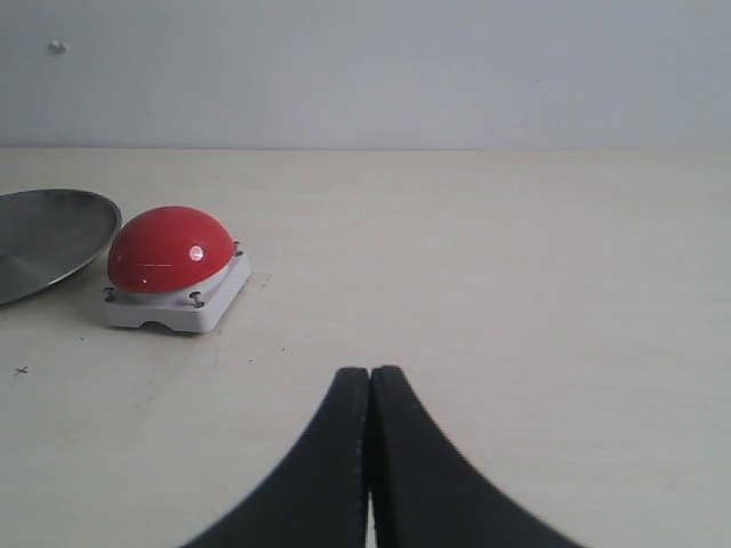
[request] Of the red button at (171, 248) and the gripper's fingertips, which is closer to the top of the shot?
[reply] the red button at (171, 248)
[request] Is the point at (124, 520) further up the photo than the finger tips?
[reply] no
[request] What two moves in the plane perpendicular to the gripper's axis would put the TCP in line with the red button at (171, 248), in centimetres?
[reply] 13.4 to the left, 6.3 down
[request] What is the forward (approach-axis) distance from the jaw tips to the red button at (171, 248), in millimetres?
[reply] 275
